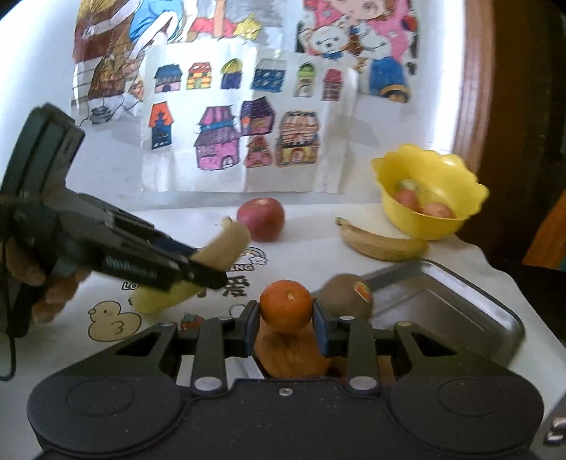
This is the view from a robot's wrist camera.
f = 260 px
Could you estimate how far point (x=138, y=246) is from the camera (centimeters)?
16.8cm or so.
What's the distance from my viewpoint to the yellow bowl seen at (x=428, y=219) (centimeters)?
About 37.2cm.
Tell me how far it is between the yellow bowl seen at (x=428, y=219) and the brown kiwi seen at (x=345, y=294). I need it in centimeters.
Approximately 23.4cm.
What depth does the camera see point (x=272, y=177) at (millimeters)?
464mm or so.
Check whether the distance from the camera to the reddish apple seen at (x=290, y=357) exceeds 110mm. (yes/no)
Yes
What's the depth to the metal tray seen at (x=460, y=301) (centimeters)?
I'd say 28.7cm.
